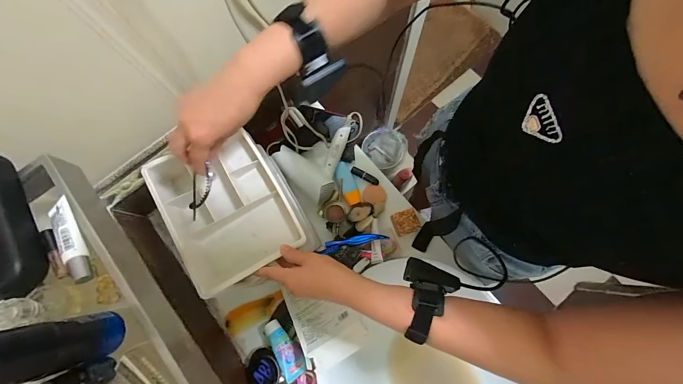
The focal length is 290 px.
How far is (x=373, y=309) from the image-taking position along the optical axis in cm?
35.6

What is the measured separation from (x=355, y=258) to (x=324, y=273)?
0.261m

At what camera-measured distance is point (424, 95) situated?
168.5cm

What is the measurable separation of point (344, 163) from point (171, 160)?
378 millimetres

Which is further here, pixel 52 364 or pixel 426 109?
pixel 426 109

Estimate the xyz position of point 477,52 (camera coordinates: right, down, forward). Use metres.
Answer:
(0.755, -0.773, 1.633)

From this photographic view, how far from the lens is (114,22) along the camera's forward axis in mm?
362

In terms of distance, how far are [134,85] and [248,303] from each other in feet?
1.578

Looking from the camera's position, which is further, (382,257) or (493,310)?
(382,257)

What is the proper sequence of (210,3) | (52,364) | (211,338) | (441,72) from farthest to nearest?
(441,72) > (211,338) > (210,3) > (52,364)

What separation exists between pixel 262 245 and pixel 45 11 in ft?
1.351

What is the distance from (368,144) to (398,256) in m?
0.829

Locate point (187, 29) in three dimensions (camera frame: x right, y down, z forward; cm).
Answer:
(-22.5, -23.7, 43.0)

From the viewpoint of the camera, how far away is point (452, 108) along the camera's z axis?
1.811ft

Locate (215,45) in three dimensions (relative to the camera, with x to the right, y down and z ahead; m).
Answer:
(-0.202, -0.235, 0.472)

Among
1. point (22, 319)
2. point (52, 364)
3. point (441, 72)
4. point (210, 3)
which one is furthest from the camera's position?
point (441, 72)

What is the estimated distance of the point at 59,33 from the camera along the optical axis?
392mm

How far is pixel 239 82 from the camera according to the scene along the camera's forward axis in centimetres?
33.4

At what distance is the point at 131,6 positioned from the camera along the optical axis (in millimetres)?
364

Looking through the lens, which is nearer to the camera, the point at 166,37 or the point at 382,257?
the point at 166,37

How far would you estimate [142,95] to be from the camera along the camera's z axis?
0.512m

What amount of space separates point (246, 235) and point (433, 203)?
38.1cm

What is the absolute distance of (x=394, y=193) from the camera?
0.723 metres
